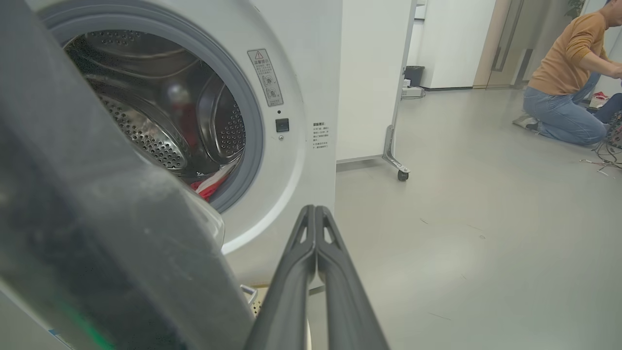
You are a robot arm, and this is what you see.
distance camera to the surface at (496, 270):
69.3 cm.
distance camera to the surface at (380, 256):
74.5 cm.
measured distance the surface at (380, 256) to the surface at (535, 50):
389.2 cm.
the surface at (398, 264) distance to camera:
72.1 cm.
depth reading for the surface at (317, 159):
42.5 cm.
